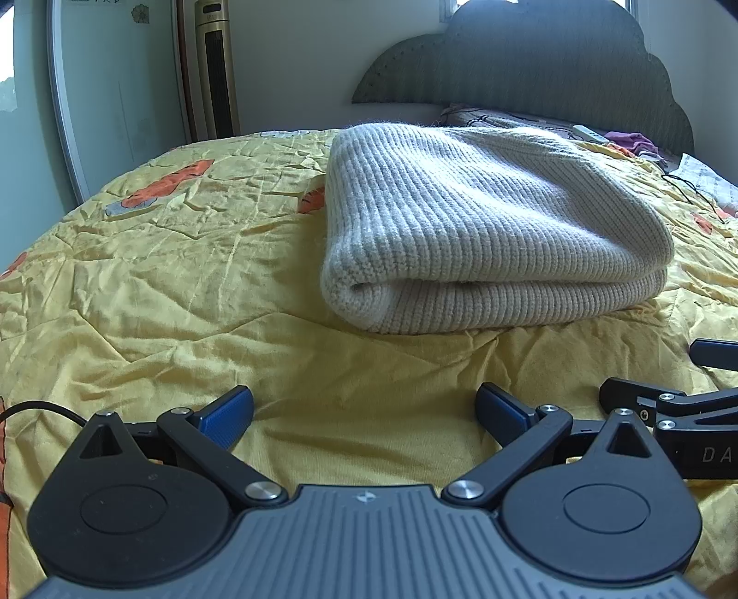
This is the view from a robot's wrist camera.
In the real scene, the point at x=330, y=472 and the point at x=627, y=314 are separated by eight inches, point to point.
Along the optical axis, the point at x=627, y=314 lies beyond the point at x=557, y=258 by one inch.
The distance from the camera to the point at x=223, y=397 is five inches.
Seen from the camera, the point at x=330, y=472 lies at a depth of five inches.
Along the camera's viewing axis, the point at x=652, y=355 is six inches out.
